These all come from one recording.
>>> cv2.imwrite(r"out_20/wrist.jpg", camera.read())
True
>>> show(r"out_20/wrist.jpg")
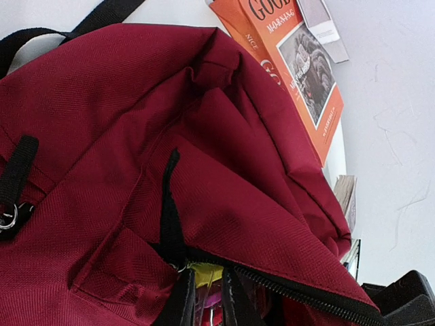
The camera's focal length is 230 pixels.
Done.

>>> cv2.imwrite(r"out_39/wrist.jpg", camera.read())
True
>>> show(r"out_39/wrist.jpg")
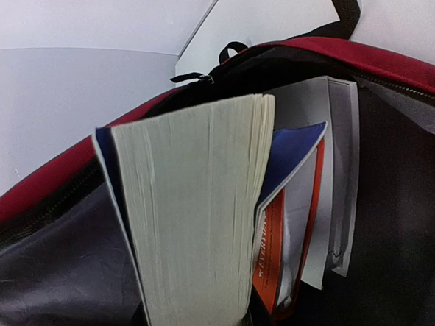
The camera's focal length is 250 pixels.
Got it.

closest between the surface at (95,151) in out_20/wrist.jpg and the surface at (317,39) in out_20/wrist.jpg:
The surface at (95,151) in out_20/wrist.jpg.
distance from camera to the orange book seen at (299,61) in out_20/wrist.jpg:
29 cm.
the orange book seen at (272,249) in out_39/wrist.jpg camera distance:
20 cm.
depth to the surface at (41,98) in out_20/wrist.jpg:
10 cm.
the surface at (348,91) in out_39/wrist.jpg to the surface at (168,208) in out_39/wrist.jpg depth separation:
13 cm.
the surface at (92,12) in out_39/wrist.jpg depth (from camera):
50 cm.
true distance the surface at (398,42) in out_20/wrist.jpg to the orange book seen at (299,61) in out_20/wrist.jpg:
36 cm.
